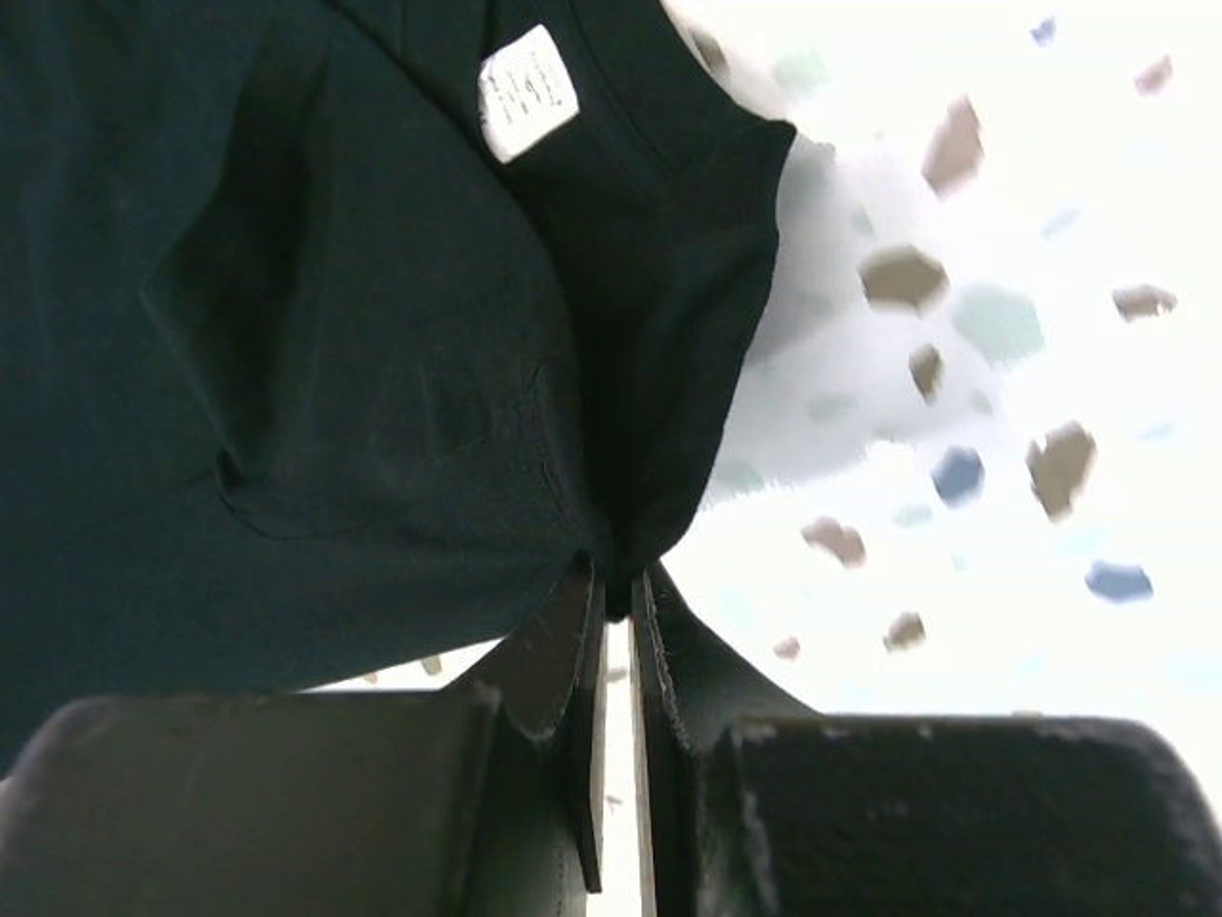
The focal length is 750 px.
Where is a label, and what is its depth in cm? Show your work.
Position in the image: (526, 90)
Endpoints: (482, 120), (564, 67)
Apparent size = sqrt((564 - 482)**2 + (120 - 67)**2) = 98 px
Real size ~ 2.8 cm
Distance = focal length * real size / apparent size = 750 * 2.8 / 98 = 21.4 cm
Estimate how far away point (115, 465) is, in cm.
29.8
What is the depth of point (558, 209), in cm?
21.6
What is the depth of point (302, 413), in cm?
25.7
